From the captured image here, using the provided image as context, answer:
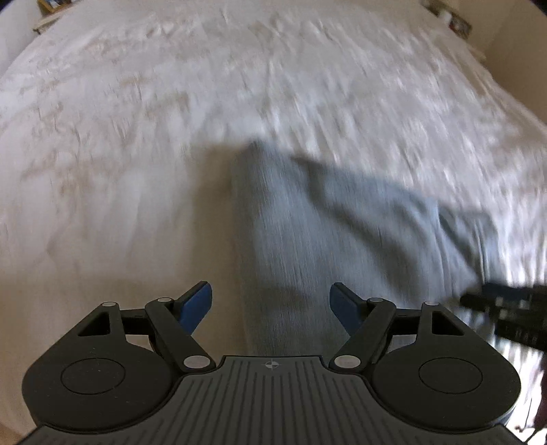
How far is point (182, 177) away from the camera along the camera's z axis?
0.197 metres

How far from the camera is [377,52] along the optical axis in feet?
1.043

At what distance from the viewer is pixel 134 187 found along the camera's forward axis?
0.188 m

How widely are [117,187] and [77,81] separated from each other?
21.0cm

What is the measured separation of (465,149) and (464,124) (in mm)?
68

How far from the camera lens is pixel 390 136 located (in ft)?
0.823

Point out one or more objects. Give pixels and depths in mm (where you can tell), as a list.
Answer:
- embroidered bedspread [136,102]: 217 mm
- pants [291,239]

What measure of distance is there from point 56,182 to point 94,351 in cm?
20.1

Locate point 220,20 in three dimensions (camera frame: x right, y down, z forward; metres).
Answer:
(-0.081, -0.338, 0.303)

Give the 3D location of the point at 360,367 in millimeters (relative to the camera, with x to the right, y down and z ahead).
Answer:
(24, 36, 59)

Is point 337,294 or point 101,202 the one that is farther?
point 101,202

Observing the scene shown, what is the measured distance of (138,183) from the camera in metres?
0.189

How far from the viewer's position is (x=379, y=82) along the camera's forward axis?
28.3 cm

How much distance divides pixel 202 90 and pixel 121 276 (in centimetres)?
19.6

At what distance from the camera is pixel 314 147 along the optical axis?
221mm

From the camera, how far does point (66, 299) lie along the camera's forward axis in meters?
0.152

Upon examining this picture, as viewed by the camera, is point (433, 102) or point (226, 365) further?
point (433, 102)

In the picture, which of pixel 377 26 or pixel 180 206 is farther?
pixel 377 26
